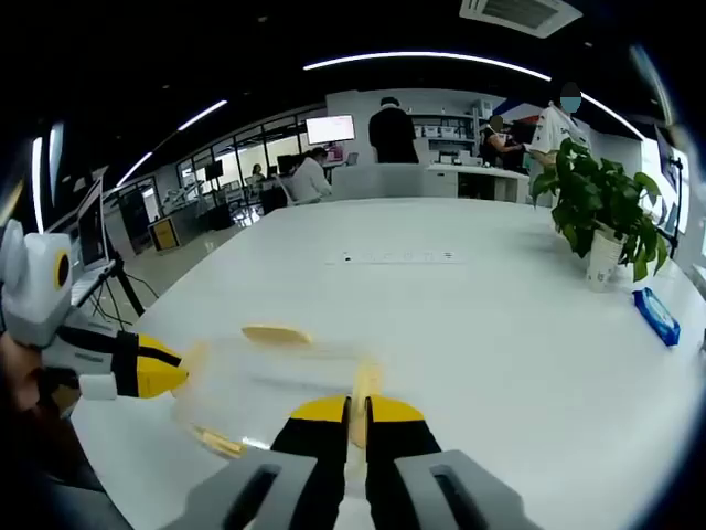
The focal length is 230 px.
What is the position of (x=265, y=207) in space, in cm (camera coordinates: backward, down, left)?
(-364.3, -131.5, 154.1)

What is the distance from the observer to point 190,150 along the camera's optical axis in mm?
3790

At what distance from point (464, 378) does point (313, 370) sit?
166mm

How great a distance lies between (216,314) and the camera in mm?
370

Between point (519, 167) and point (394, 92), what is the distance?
2583 millimetres

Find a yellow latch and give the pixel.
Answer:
(363, 390)

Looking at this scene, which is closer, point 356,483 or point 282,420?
point 356,483

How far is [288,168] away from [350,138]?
1.97 m

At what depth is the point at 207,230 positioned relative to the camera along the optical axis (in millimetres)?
3875

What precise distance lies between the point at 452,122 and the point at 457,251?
4.36 metres

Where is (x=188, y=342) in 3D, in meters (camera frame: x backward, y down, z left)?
(-0.308, 0.099, 0.279)

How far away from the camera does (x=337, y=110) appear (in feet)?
11.41

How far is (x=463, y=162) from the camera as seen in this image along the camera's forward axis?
9.902 ft

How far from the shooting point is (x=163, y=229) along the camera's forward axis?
3139mm

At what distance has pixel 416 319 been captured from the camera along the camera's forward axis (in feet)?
1.01

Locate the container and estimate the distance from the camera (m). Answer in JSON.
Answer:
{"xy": [277, 388], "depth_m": 0.229}

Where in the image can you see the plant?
(602, 209)

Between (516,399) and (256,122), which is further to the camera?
(256,122)

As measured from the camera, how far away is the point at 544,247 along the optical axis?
453mm

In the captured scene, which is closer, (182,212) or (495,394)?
(495,394)
